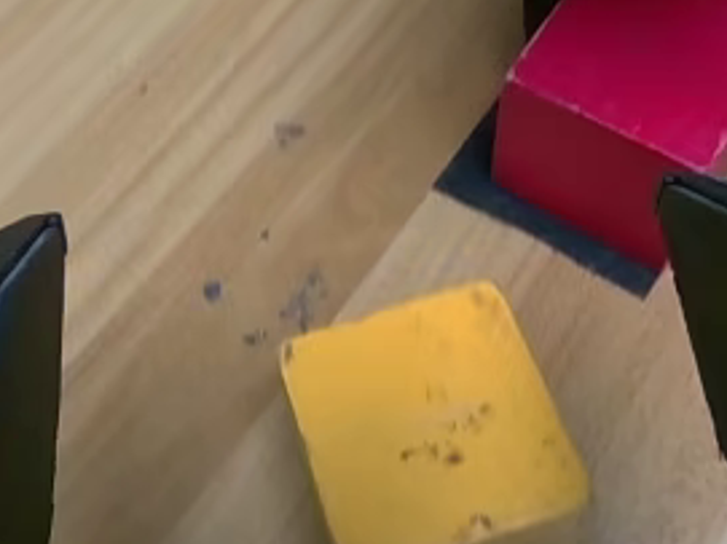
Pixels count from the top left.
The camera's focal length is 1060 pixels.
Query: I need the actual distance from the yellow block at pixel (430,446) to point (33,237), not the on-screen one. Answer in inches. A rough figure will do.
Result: 3 in
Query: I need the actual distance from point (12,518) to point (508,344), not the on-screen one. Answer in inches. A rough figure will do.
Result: 4 in
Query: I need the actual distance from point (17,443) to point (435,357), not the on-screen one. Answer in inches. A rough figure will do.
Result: 4 in
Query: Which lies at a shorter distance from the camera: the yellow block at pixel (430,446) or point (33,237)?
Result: Point (33,237)
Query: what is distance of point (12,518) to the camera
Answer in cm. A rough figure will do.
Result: 9 cm
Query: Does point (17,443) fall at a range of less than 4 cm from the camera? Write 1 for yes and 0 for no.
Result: 0
